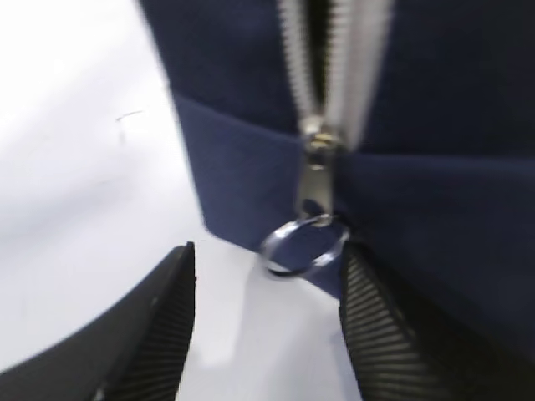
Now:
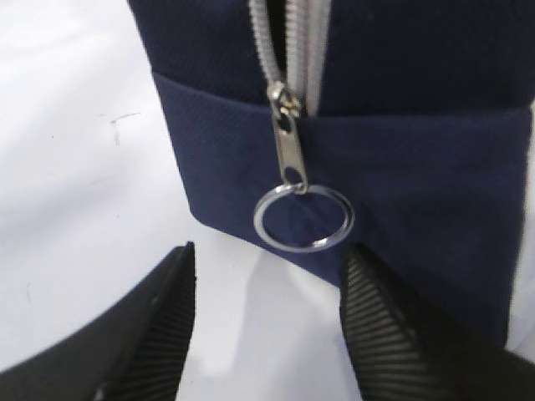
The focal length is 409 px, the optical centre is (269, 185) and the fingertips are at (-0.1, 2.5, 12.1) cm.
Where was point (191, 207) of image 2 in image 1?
[204, 221]
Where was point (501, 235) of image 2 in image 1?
out of view
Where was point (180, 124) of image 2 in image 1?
[199, 144]
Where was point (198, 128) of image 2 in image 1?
[219, 151]
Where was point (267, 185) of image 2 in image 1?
[287, 212]
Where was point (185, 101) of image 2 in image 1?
[207, 124]
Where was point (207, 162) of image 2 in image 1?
[227, 185]
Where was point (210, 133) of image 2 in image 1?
[232, 157]
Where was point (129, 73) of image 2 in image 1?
[135, 70]
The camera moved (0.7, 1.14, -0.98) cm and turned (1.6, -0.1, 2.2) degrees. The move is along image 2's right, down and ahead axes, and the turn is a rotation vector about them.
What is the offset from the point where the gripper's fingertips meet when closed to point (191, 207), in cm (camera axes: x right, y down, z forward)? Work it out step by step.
In image 1: (204, 221)
Lens distortion: small
With the camera's turn undone = (204, 221) rotated by (-1.6, 0.1, -2.2) degrees = (206, 235)
Parallax in y = 235 − 207 = 28 px
Pixels from centre = 235 − 185 = 50 px
Depth = (focal length × move down − pixels from centre × move ahead) ÷ parallax = (409 × 1.14 − 50 × (-0.98)) ÷ 28 = (466.26 − (-49)) ÷ 28 = 515.26 ÷ 28 = 18.4 cm
Right of the camera = (x − centre x) × depth ÷ focal length = (191 − 269) × 18.4 ÷ 409 = -3.5 cm
Down from the camera = (y − centre y) × depth ÷ focal length = (207 − 185) × 18.4 ÷ 409 = 1.0 cm
Offset = (right, down, depth) − fingertips = (-3.5, 1.0, 18.4) − (-0.1, 2.5, 12.1) = (-3.4, -1.5, 6.3) cm
Between the fingers? no
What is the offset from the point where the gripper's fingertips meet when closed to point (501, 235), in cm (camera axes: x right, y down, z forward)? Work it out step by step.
In image 1: out of view, so can't triangulate
Depth by eye ≈ 11.1 cm
Right of the camera = (x − centre x) × depth ÷ focal length = (501 − 269) × 11.1 ÷ 409 = 6.3 cm
Down from the camera = (y − centre y) × depth ÷ focal length = (235 − 185) × 11.1 ÷ 409 = 1.4 cm
Offset = (right, down, depth) − fingertips = (6.3, 1.4, 11.1) − (-0.1, 2.5, 12.1) = (6.4, -1.1, -1.0) cm
Between the fingers? no
